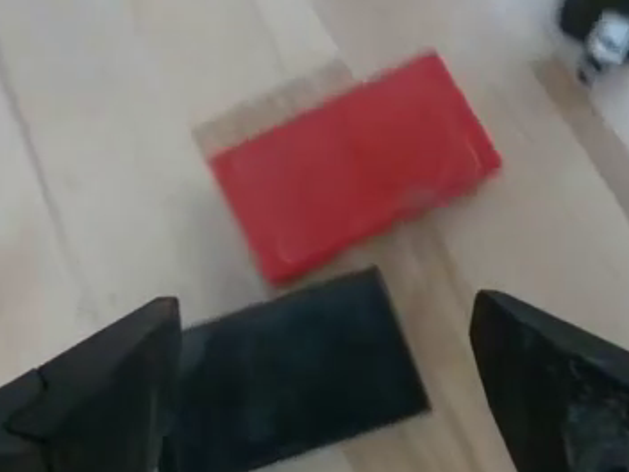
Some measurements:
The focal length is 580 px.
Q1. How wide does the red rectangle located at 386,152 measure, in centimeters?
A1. 3.3 centimeters

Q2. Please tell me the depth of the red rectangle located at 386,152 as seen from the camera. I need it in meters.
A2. 0.136 meters

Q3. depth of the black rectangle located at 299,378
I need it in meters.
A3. 0.127 meters

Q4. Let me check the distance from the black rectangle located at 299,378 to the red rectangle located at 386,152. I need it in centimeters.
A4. 5.5 centimeters

